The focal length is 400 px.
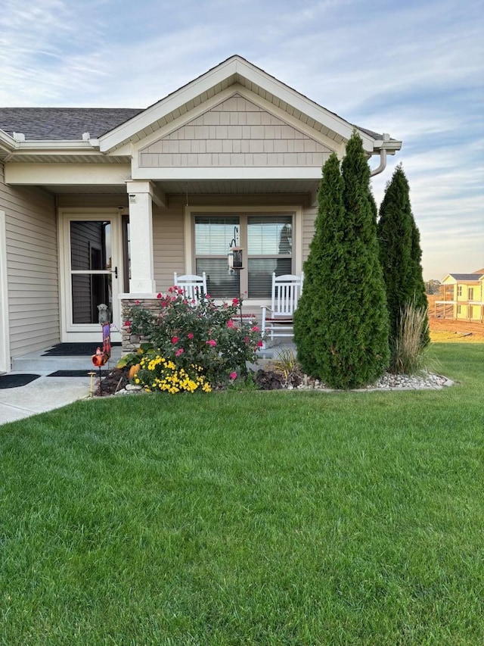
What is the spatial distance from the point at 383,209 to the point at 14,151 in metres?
4.99

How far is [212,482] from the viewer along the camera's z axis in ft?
7.66

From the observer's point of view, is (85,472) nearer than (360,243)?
Yes

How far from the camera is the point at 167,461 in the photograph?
2.62 metres

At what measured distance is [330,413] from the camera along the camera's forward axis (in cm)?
362

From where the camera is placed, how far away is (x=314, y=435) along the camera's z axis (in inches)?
121

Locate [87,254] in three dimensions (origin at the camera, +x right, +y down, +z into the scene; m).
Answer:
(-2.82, -1.25, 7.24)

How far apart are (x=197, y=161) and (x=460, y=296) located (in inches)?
419

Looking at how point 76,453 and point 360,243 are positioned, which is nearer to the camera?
point 76,453

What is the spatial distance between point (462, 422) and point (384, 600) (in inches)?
92.5

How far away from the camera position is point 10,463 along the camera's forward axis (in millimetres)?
2570

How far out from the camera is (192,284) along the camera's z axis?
6.20 m

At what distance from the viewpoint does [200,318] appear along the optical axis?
460cm

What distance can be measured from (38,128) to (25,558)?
647 cm

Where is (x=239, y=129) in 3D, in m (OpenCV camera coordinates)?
(-0.04, -2.65, 5.46)

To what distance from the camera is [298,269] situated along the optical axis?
7.00 metres

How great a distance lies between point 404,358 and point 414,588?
3934 millimetres

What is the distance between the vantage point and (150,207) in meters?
5.60

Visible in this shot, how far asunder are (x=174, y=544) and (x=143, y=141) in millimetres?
5130

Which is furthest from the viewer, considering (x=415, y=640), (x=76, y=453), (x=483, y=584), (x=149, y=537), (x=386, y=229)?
(x=386, y=229)

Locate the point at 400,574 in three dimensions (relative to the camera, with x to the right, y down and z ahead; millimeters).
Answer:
(632, 1002, 1587)

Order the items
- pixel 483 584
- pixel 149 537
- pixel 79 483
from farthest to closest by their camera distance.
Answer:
pixel 79 483, pixel 149 537, pixel 483 584

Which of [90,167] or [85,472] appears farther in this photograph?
[90,167]
